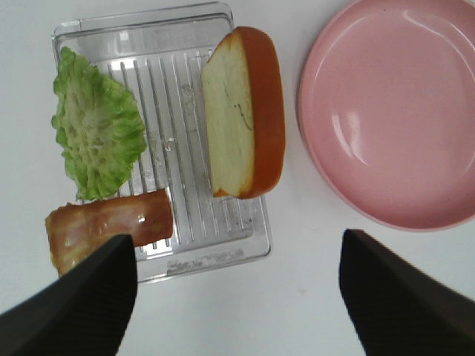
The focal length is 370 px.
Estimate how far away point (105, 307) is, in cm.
9.5
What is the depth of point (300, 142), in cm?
33.3
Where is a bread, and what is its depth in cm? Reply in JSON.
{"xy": [242, 112], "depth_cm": 20.5}
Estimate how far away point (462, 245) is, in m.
0.35
